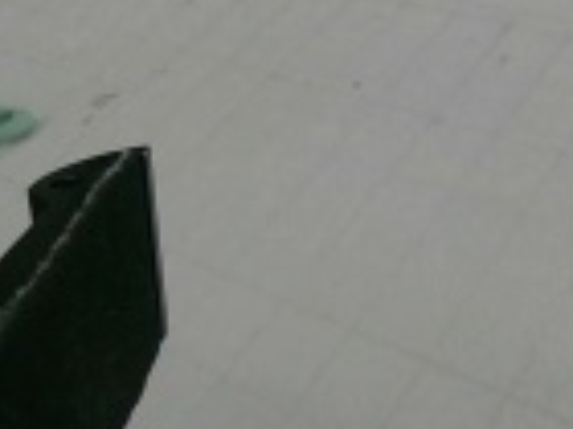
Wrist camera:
Camera distance of pixel (63, 398)? No need to be exact. -> Estimated at 3 inches.
How far is pixel (218, 341) from where the picture was taken? No need to be exact. -> 8 inches from the camera.
is pixel (231, 353) closer than 3 inches to the camera -> no
I want to know how far pixel (145, 414) is from pixel (63, 398). No need to be exact. -> About 5 inches, straight-line.
Check which of pixel (546, 251) and pixel (133, 222) is farther from the camera. -> Pixel (546, 251), I'd say.
Distance of pixel (145, 414) from the lens? No need to be exact. -> Somewhere near 8 inches.
